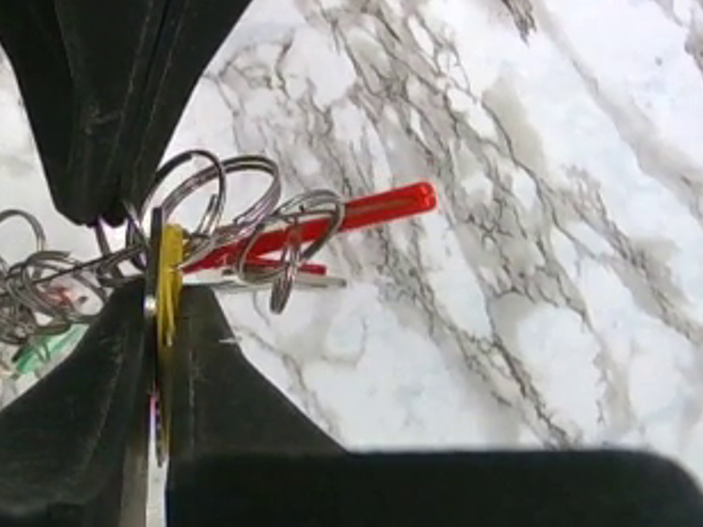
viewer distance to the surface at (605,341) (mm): 492
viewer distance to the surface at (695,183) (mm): 523
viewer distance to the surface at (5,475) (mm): 71
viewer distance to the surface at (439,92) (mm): 478
